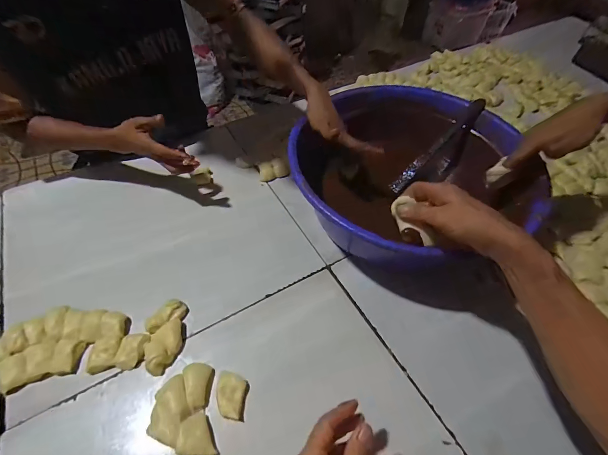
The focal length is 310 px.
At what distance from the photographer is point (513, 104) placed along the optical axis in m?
0.88

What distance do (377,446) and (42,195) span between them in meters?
0.76

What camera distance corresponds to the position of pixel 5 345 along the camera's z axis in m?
0.45

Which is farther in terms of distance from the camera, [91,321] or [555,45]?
[555,45]

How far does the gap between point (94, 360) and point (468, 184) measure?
739 mm

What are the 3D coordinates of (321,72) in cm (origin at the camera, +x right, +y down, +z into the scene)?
(12.4, -109.0, 220.2)

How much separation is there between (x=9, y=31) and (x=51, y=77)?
8.2cm

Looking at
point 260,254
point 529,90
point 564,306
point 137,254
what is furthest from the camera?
point 529,90

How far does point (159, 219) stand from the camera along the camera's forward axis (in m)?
0.69

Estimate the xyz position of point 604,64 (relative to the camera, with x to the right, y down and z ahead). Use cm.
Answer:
(94.4, -51.2, 98.4)

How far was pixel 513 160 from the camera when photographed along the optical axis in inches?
19.27

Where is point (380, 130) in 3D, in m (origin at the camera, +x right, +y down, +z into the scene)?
(0.179, -0.225, 0.728)

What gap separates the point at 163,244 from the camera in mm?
691

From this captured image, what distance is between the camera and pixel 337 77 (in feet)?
7.40

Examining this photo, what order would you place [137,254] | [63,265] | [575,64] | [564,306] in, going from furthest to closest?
1. [575,64]
2. [137,254]
3. [63,265]
4. [564,306]

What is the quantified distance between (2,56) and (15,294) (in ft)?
1.34

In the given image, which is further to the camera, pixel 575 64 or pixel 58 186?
pixel 575 64

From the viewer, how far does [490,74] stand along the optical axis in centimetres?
95.3

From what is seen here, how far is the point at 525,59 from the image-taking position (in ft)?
3.28

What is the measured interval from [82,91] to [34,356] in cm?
49.3

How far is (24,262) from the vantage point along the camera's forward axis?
0.56 metres

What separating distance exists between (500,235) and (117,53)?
731mm
